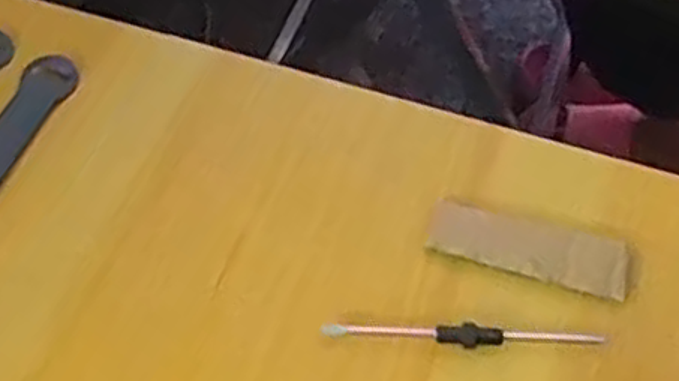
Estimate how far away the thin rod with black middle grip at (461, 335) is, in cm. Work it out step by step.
Edges: (321, 335), (603, 337)
Real size ≈ 11.4 cm
Apparent size = √((603 - 321)² + (337 - 335)²) = 282 px
Focal length ≈ 930 px
Distance = focal length · real size / apparent size = 930 · 11.4 / 282 = 37.6 cm
